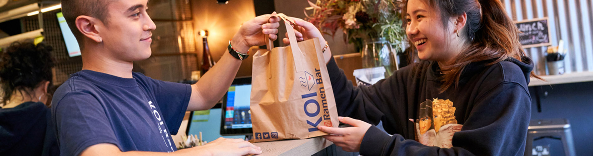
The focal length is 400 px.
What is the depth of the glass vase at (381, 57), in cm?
175.1
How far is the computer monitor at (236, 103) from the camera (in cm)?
175.8
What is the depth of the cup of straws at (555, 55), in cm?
309.8
